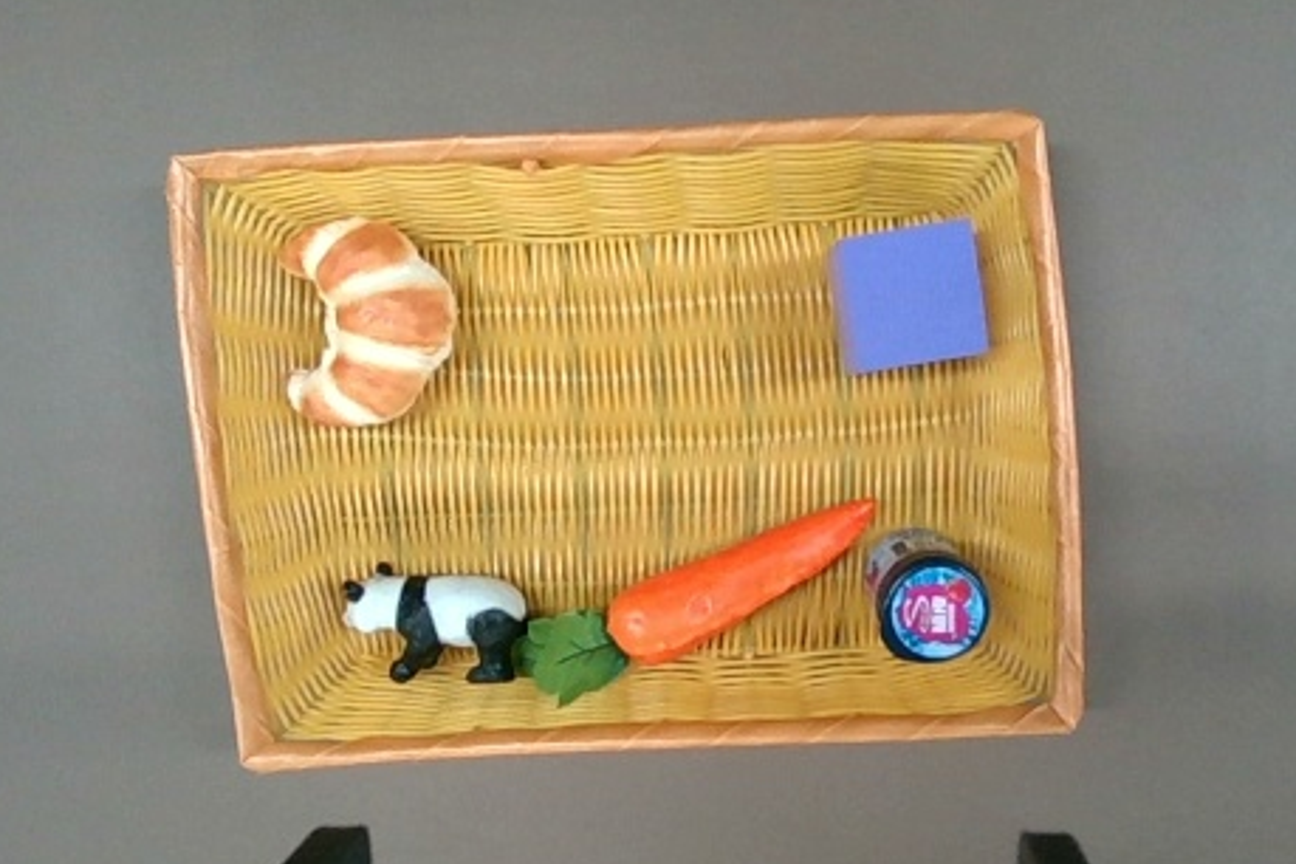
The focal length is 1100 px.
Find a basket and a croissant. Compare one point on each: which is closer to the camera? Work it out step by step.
Basket: pixel (645, 402), depth ≈ 55.0 cm
Croissant: pixel (393, 309), depth ≈ 49.6 cm
Depths: 49.6 < 55.0
Answer: croissant
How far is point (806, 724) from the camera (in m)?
0.504
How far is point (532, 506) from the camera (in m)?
0.553
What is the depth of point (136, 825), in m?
0.570
